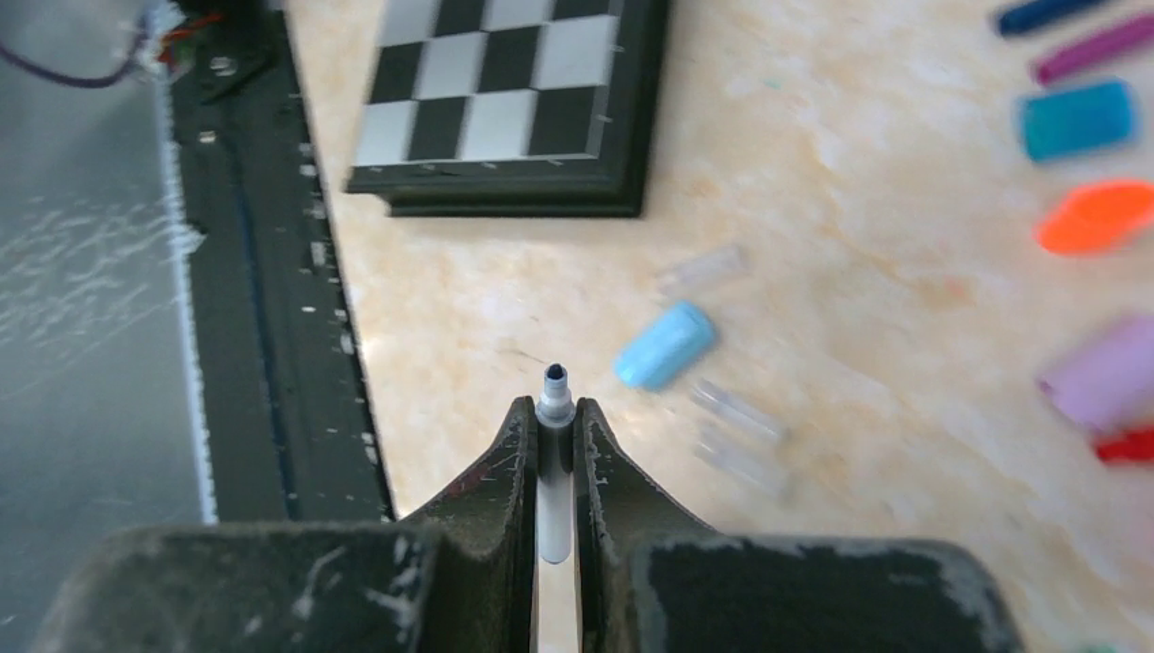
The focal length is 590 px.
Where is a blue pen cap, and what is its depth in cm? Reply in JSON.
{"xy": [679, 336], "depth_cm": 25.4}
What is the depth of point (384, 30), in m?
0.33
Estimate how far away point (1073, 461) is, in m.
0.21
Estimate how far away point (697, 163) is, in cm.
28.5
